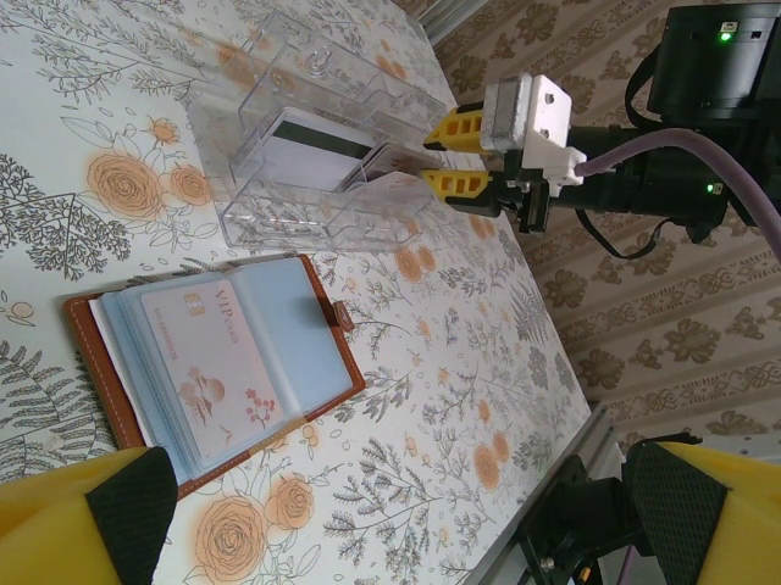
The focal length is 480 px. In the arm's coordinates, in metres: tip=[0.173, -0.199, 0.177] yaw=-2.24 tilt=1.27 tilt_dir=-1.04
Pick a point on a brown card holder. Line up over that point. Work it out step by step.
Brown card holder: at (82, 323)
Spot straight below the gripper: (75, 557)
Offset right in the picture ≈ -0.033 m
Offset up in the picture ≈ 0.087 m
Picture right, in the arm's axes = (cos(yaw), sin(yaw)) = (cos(-2.24), sin(-2.24)) = (-0.620, -0.784)
Picture up, in the arm's axes = (-sin(yaw), cos(yaw)) = (0.784, -0.620)
Move = offset right × picture right + offset up × picture up = -0.033 × (-0.620, -0.784) + 0.087 × (0.784, -0.620) = (0.089, -0.028) m
Goal = tip + move = (0.173, -0.199) + (0.089, -0.028) = (0.262, -0.227) m
Length of the move = √(0.089² + (-0.028)²) = 0.093 m
Already lined up (within 0.02 m)? 0.093 ≥ 0.02, so no
